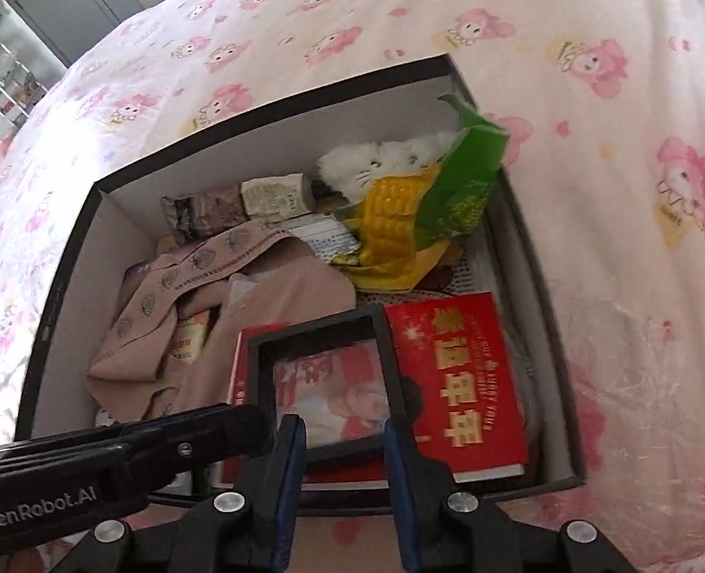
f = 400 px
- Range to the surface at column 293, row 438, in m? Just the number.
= 0.102
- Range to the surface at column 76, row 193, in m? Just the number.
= 0.466
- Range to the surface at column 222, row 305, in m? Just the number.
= 0.242
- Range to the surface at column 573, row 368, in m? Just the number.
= 0.189
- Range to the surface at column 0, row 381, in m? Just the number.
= 0.357
